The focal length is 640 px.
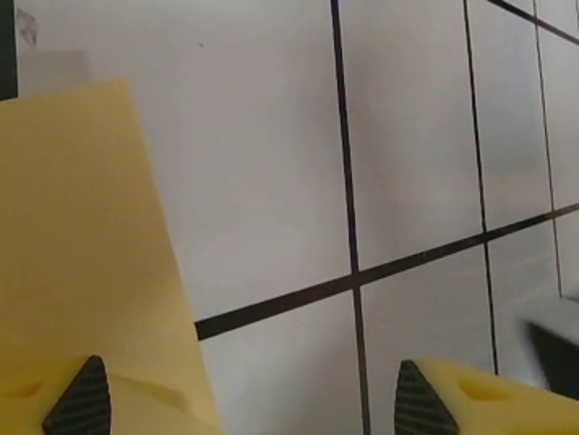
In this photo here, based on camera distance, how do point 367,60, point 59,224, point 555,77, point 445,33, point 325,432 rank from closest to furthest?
point 59,224 → point 325,432 → point 367,60 → point 445,33 → point 555,77

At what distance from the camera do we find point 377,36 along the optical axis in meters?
0.192

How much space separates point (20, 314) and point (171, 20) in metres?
0.064

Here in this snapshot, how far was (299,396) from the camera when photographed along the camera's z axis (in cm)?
15.6

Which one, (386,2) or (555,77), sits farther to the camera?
(555,77)

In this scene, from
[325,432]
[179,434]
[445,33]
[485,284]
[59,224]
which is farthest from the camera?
[485,284]

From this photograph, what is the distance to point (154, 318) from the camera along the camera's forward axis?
108mm

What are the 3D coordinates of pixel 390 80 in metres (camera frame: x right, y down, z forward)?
(0.031, -0.043, 0.198)

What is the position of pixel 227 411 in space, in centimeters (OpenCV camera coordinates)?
(-1.3, 3.9, 13.5)

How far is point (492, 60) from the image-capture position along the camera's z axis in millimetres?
275

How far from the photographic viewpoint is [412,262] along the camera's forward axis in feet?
0.675

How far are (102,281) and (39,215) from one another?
1.5cm

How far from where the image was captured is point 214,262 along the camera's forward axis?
133 millimetres

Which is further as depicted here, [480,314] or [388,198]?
[480,314]

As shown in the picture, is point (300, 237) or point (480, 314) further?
point (480, 314)

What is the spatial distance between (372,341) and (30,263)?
11.4 centimetres

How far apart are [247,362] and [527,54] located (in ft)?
0.800

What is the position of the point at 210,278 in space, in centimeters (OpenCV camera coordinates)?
(-1.6, 1.2, 13.2)

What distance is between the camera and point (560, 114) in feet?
1.189

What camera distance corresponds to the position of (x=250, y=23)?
0.470 ft

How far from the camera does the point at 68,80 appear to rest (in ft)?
0.342

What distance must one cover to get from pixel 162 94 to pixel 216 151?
0.71 inches

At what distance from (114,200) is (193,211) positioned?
0.093 ft
